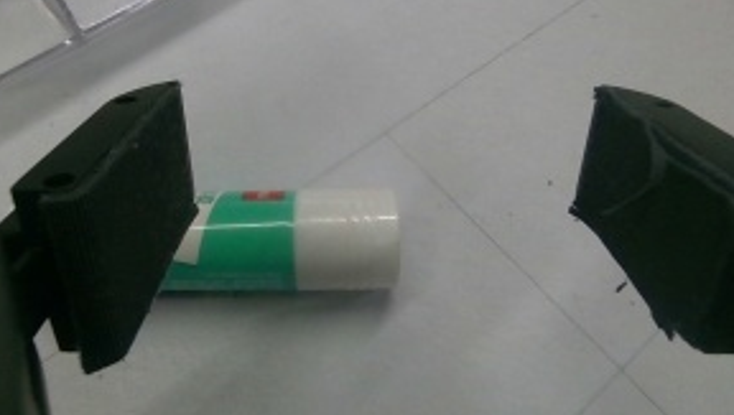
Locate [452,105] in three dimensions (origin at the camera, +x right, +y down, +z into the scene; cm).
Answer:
(2.8, -3.3, 17.9)

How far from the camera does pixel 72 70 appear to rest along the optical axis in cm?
18.0

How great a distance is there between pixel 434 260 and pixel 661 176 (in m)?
0.076

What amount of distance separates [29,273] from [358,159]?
0.108 m

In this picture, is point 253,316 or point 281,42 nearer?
point 253,316

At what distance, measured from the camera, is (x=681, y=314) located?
85 millimetres

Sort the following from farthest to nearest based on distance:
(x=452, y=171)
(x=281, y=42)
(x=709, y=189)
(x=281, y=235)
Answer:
(x=281, y=42) → (x=452, y=171) → (x=281, y=235) → (x=709, y=189)

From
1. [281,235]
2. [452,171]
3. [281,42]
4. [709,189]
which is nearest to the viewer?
[709,189]

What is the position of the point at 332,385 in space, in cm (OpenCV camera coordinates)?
(-0.9, 4.4, 13.9)

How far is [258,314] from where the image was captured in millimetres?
146

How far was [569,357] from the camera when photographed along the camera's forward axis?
0.144 metres

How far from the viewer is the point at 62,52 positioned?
0.601 feet

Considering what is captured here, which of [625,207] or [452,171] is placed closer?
[625,207]

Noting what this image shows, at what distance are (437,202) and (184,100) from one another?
0.286ft

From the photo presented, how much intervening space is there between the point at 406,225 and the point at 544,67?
3.05 inches

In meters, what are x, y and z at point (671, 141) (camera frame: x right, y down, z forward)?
(0.046, -0.010, 0.085)

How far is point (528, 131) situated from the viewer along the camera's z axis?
17.5 cm

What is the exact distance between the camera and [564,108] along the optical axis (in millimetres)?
180

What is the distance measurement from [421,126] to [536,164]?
1.45 inches

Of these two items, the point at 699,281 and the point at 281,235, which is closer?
the point at 699,281

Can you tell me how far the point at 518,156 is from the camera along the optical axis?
171mm

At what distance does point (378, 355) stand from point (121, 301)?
77 millimetres

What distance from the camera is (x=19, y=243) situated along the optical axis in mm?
74
